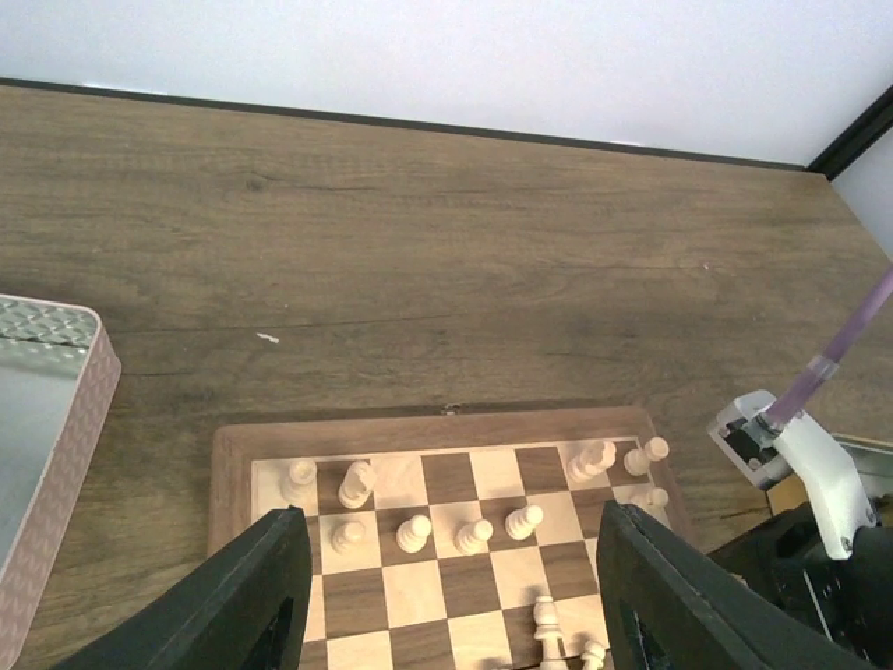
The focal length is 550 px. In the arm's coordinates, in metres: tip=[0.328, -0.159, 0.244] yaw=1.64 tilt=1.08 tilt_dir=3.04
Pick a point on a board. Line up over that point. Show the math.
Board: at (388, 607)
Where the gripper would land: (331, 657)
Error right in the picture: about 0.026 m
Error up in the picture: about 0.022 m
Picture right, in the arm's axes = (cos(yaw), sin(yaw)) = (cos(1.64), sin(1.64)) = (-0.069, 0.998)
Picture up, in the arm's axes = (-sin(yaw), cos(yaw)) = (-0.998, -0.069)
Move = error right * picture right + error up * picture up = 0.026 * (-0.069, 0.998) + 0.022 * (-0.998, -0.069) = (-0.024, 0.024) m
Goal = tip + move = (0.328, -0.159) + (-0.024, 0.024) = (0.304, -0.135) m
Distance to move = sqrt((-0.024)^2 + 0.024^2) = 0.034 m
Already lined up (within 0.02 m)? 0.034 >= 0.02, so no
